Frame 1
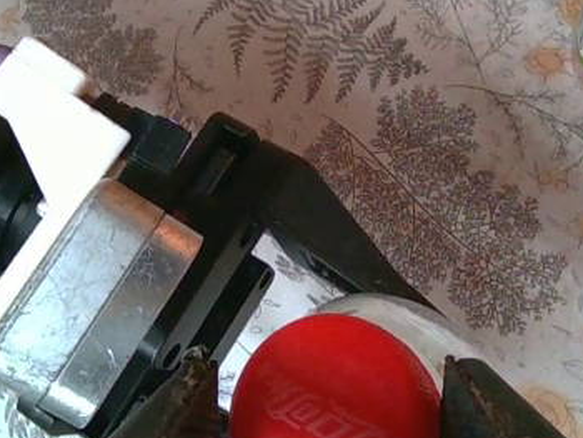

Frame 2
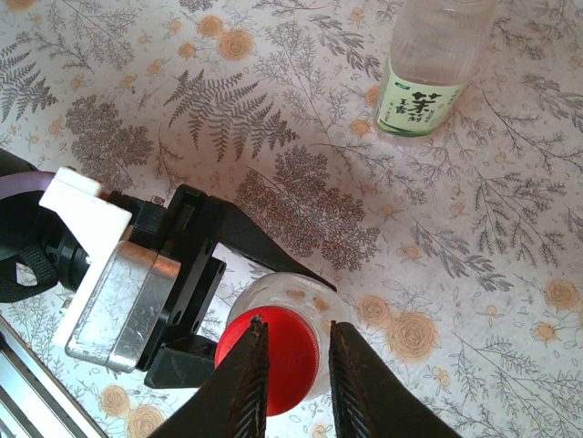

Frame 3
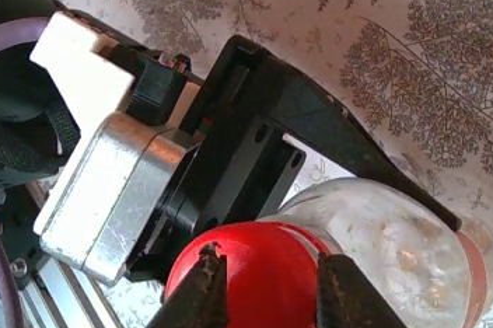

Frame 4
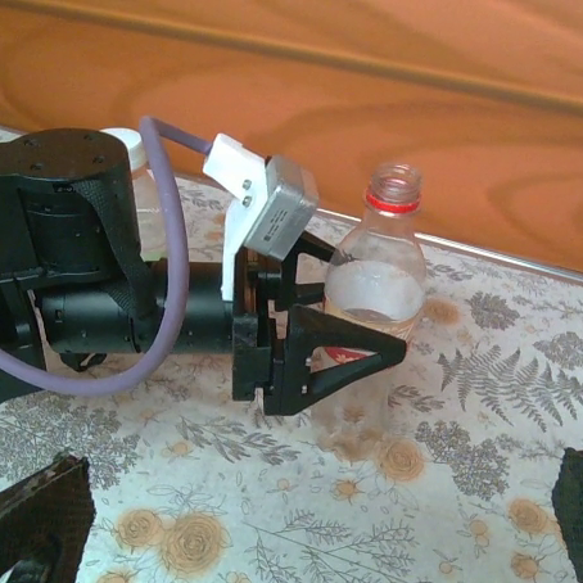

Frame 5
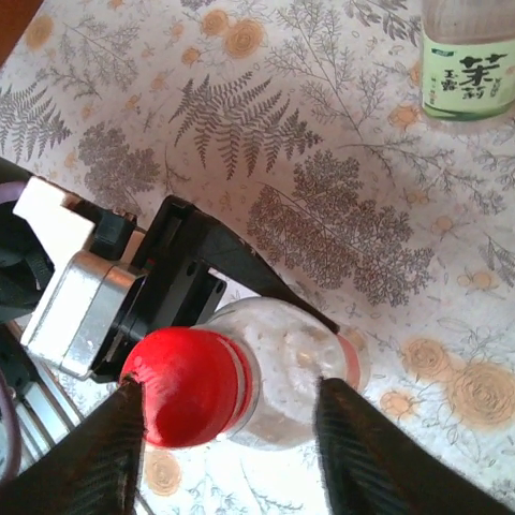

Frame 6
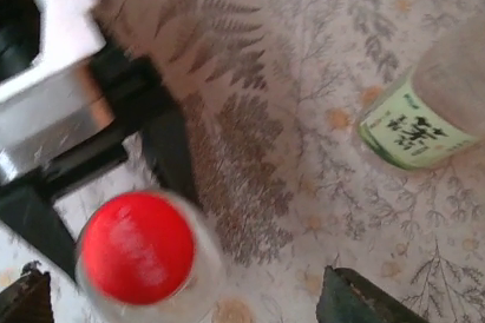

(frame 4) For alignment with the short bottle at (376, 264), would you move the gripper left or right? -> Right
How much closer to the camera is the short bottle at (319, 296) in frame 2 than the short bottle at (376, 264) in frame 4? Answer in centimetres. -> 12.3 centimetres
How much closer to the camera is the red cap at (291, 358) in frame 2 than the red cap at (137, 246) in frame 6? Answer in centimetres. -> 2.0 centimetres
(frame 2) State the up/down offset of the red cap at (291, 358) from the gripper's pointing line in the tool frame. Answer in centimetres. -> Down 0.6 centimetres
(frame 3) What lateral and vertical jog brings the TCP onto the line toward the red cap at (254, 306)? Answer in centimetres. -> Left 0.4 centimetres / down 0.6 centimetres
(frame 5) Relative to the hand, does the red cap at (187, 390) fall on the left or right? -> Left
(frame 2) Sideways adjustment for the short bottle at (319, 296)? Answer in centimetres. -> Right 1.0 centimetres
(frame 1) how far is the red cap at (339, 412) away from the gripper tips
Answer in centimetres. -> 0.4 centimetres
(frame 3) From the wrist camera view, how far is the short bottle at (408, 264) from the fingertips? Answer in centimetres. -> 8.5 centimetres
